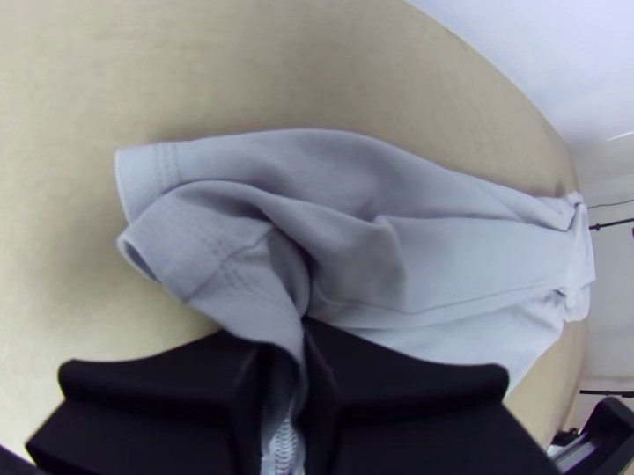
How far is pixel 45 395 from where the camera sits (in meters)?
0.065

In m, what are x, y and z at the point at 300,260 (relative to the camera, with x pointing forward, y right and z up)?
(0.115, -0.006, -0.009)

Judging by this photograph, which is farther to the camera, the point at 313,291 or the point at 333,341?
the point at 313,291

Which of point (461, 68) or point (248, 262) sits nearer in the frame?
point (248, 262)

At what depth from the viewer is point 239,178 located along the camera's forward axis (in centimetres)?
10.7

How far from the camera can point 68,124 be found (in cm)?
8.1

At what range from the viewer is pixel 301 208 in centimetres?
11.1

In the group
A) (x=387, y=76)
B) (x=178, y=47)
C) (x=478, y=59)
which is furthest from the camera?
(x=478, y=59)

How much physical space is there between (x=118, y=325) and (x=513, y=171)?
0.350 metres

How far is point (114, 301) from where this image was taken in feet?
0.284

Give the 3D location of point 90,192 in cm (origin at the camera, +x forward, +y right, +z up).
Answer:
(8.5, -8.0, 1.7)

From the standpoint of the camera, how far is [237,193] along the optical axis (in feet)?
0.335

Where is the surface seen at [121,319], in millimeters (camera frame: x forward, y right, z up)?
(87, -67, -29)

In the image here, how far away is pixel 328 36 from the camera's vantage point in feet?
0.510

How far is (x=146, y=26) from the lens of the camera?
10.0cm

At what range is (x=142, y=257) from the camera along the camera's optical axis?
0.085 meters

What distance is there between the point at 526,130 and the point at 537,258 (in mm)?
219

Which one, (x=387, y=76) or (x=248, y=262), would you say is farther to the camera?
(x=387, y=76)

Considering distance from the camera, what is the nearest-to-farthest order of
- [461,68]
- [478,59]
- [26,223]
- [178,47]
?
1. [26,223]
2. [178,47]
3. [461,68]
4. [478,59]

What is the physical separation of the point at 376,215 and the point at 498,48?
38.1 centimetres

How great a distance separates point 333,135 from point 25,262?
5.29 inches

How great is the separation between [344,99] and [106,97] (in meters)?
0.117

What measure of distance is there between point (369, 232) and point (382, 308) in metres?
0.038
